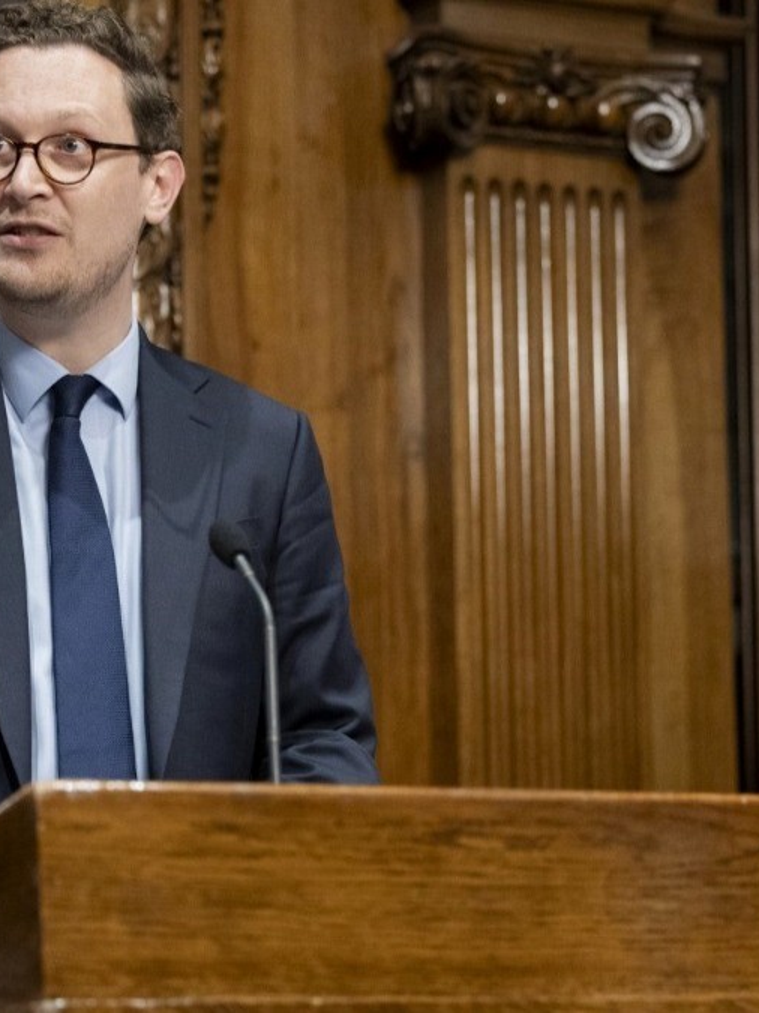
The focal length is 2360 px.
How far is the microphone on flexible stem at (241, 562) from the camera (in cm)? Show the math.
Opposite edges: (218, 523), (281, 781)
Actual size: about 22.3 cm
Size in pixels = sqrt((281 - 218)^2 + (781 - 523)^2) = 266 px
Distance from the camera = focal length * actual size / size in pixels = 2360 * 22.3 / 266 = 197.8 cm
